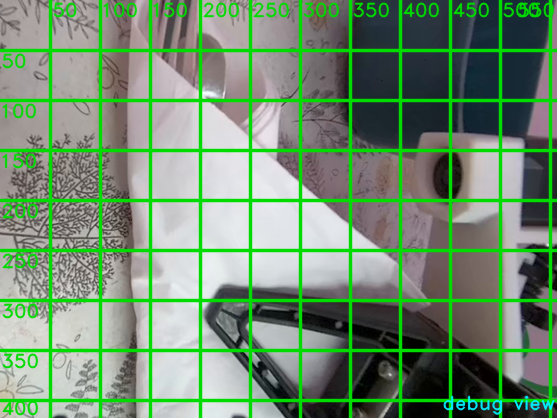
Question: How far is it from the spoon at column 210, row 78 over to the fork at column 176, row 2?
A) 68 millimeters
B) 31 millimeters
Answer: B)

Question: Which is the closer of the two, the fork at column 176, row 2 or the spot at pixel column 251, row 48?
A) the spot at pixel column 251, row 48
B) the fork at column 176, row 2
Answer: B)

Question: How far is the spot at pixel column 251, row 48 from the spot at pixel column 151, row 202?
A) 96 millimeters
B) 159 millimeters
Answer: A)

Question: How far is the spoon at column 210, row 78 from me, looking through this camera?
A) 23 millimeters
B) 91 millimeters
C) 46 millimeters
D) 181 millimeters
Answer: D)

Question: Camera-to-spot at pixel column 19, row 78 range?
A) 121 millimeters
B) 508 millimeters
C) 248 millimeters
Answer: A)

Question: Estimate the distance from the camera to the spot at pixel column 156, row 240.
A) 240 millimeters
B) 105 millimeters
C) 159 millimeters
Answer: C)

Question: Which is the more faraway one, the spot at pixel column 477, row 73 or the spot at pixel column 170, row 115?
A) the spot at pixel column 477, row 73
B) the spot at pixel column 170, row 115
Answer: A)

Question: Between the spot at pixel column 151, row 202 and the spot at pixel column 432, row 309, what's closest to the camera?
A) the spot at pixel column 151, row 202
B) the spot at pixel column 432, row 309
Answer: A)

